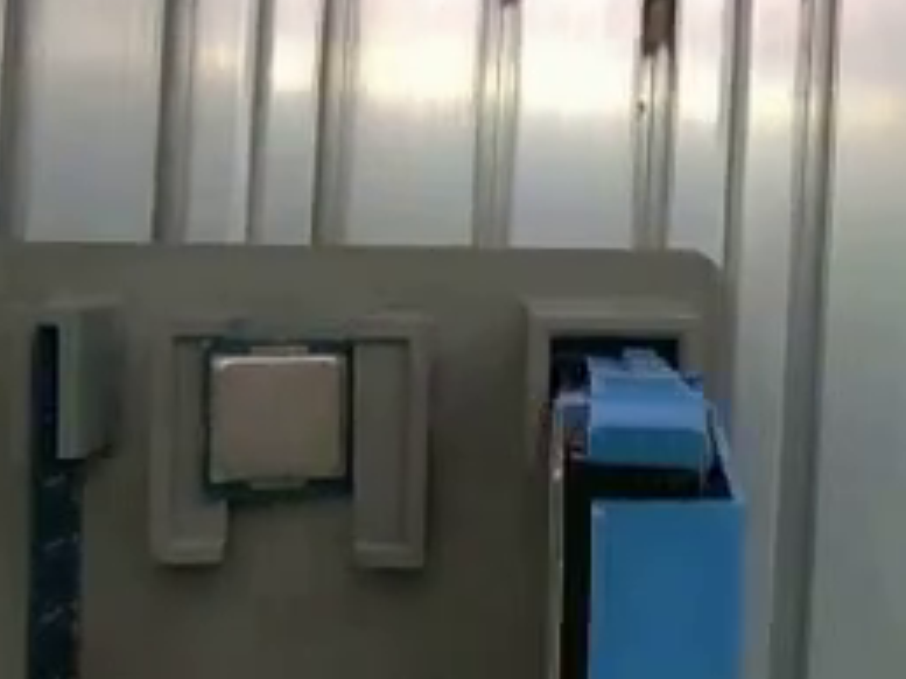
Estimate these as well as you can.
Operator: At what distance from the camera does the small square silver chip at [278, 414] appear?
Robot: 0.328 metres
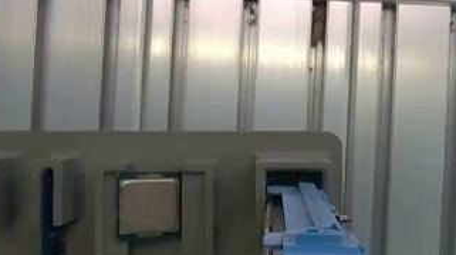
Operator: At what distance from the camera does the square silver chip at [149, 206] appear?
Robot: 0.305 metres
